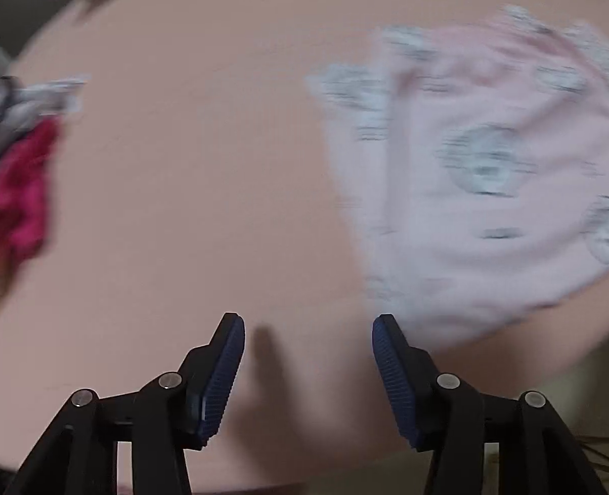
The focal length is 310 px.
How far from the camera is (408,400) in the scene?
0.076 meters

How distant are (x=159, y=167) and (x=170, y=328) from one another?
11.7cm

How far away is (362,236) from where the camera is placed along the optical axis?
0.157 metres

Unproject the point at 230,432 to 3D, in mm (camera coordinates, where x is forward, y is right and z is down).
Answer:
(141, -39, 99)

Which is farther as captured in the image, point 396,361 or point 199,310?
point 199,310

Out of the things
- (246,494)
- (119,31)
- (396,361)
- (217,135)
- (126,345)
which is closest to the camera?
(396,361)

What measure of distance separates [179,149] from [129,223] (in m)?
0.066

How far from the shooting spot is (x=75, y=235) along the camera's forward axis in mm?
207

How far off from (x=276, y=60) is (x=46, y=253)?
0.872 ft

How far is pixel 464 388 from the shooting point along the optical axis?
73 millimetres

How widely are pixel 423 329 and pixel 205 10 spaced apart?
40.8 centimetres

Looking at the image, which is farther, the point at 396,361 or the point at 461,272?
the point at 461,272

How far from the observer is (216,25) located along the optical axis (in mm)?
265

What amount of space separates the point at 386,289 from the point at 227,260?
8.7 cm

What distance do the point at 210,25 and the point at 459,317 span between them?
1.178ft

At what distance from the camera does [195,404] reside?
0.242 feet

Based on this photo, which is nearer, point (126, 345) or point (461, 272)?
point (461, 272)

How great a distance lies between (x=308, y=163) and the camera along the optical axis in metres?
0.178

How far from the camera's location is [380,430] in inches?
4.98

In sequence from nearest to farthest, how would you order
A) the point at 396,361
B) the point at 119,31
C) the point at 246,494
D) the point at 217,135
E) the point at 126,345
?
the point at 396,361 < the point at 246,494 < the point at 126,345 < the point at 217,135 < the point at 119,31

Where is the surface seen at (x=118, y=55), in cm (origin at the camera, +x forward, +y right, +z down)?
(30.7, -25.9, -25.9)

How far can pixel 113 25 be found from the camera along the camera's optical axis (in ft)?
1.239

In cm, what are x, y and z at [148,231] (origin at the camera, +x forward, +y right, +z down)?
(18.9, -10.5, -1.0)
